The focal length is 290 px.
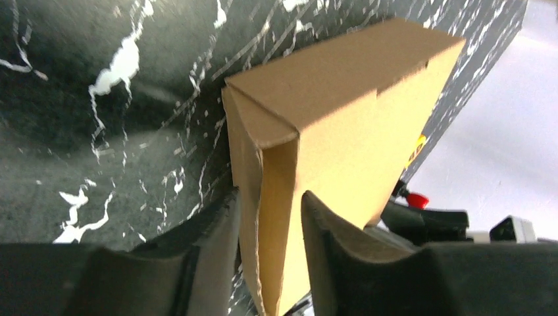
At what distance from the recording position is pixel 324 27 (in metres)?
0.19

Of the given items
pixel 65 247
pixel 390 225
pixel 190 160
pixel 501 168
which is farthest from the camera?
pixel 501 168

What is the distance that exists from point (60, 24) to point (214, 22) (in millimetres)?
63

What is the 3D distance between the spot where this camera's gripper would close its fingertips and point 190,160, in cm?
6.0

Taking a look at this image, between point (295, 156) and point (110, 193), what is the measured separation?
3.99 inches

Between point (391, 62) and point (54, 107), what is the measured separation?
7.08 inches

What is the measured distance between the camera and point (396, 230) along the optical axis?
0.40 meters

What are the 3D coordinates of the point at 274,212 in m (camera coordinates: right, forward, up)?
(0.000, 0.172, -0.031)

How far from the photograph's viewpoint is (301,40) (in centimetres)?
18.5

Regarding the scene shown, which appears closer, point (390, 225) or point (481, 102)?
point (390, 225)

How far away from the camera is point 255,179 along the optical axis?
0.15m

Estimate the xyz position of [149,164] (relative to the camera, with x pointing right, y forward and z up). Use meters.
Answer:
(-0.070, 0.159, -0.002)

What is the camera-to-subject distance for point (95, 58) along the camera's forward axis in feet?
0.37

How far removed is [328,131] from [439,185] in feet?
2.23

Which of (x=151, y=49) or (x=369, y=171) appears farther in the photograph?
(x=369, y=171)

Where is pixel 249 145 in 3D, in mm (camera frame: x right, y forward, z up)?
(-12, 137, 7)

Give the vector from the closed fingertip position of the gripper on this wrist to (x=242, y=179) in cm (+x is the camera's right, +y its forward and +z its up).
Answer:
(-1.6, 2.1, 0.7)

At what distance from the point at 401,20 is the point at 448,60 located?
51mm

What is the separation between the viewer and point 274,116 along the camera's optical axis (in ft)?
0.45

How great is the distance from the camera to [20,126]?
0.356 ft

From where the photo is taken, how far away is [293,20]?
0.557ft

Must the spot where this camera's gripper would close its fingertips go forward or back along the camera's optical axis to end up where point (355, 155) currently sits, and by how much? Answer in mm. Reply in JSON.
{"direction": "forward", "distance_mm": 39}

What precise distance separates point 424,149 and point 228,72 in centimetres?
59.2

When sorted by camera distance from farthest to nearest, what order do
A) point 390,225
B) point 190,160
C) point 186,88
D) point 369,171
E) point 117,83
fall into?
point 390,225, point 369,171, point 190,160, point 186,88, point 117,83

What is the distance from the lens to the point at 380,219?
374 millimetres

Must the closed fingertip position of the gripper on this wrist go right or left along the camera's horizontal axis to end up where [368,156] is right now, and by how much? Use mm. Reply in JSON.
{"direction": "right", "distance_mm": 70}

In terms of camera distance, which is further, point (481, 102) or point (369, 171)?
point (481, 102)
